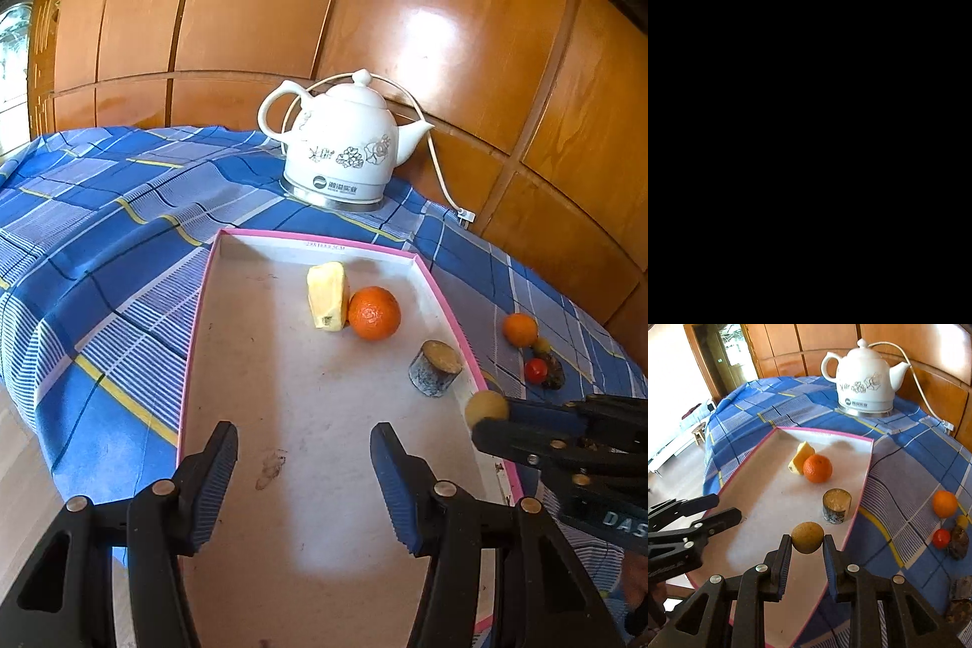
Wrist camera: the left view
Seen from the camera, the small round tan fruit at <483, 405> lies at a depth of one hundred forty-five millimetres.
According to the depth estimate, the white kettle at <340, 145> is three hundred twenty-seven millimetres from the camera.
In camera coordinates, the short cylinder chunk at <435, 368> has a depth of one hundred ninety-five millimetres.
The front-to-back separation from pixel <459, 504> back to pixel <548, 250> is three hundred ninety-seven millimetres.
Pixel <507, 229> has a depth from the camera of four hundred eighty-four millimetres.
